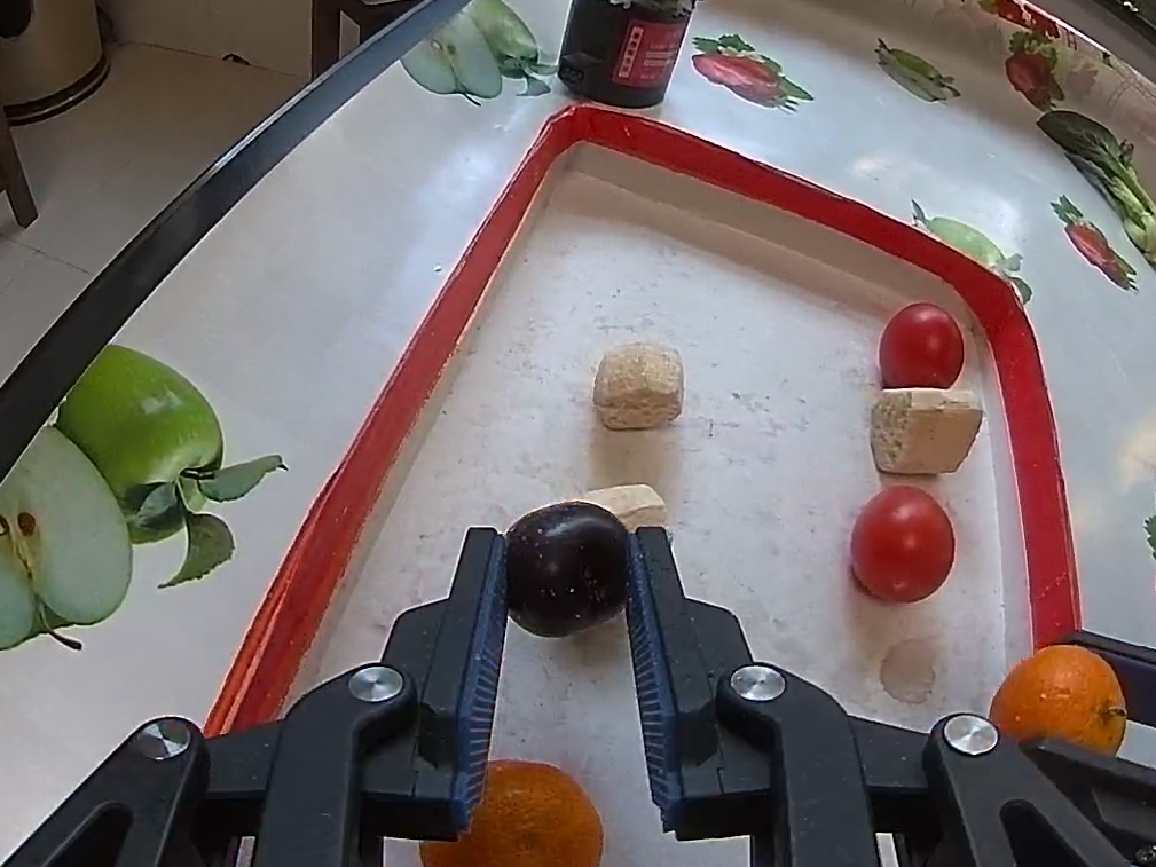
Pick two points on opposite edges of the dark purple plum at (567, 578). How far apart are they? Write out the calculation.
True size ≈ 2.4 cm
Edges: (567, 503), (567, 635)
Size in pixels = 635 - 503 = 132 px
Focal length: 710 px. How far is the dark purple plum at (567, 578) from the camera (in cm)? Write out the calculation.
Distance from the camera = focal length * true size / size in pixels = 710 * 2.4 / 132 = 12.9 cm
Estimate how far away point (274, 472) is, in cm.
17.4
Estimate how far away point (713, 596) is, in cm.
17.9
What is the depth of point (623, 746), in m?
0.149
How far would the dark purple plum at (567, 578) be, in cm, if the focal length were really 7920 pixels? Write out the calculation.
Distance from the camera = focal length * true size / size in pixels = 7920 * 2.4 / 132 = 144.0 cm
